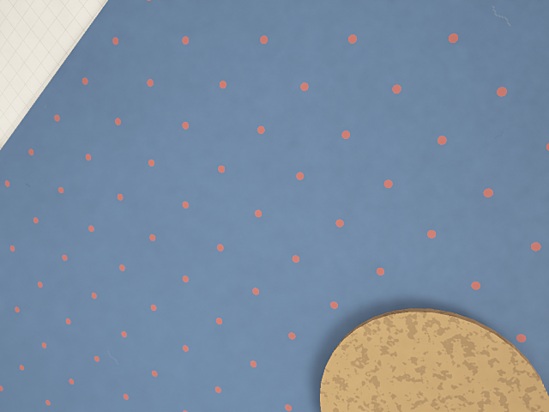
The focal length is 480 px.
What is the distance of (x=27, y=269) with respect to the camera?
28.2 centimetres

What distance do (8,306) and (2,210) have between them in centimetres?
6.1

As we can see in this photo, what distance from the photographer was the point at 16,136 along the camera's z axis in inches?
10.47

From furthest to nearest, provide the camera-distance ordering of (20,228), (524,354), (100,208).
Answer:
1. (20,228)
2. (100,208)
3. (524,354)

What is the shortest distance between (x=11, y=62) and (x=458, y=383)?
0.28 meters

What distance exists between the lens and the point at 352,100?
0.656ft

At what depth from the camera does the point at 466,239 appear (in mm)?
195

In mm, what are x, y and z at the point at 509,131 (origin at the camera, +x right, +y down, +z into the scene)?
(90, -28, 182)

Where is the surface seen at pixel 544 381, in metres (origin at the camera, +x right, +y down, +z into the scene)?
(0.110, 0.072, 0.195)

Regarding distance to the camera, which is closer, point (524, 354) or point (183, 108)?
point (524, 354)

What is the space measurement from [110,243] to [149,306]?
4.0 cm

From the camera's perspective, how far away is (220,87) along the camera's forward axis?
219mm

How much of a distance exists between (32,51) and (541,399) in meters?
0.29

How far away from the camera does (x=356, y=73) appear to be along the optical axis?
19.8cm

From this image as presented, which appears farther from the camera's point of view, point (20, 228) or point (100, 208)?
point (20, 228)

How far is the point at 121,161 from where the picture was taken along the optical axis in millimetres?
245

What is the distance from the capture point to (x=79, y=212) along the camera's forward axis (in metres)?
0.26

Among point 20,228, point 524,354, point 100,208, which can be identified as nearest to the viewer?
point 524,354

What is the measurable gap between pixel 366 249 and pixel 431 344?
48mm

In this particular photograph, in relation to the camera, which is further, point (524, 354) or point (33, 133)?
point (33, 133)

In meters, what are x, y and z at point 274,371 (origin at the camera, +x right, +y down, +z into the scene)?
(0.000, 0.082, 0.237)

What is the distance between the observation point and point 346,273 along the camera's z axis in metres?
0.21

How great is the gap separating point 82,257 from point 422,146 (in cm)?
19.0
